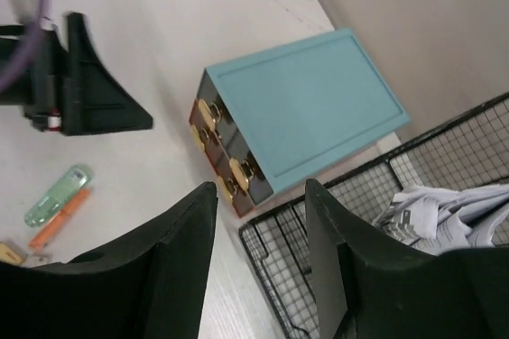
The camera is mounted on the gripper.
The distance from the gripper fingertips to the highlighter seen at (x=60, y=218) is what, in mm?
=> 358 mm
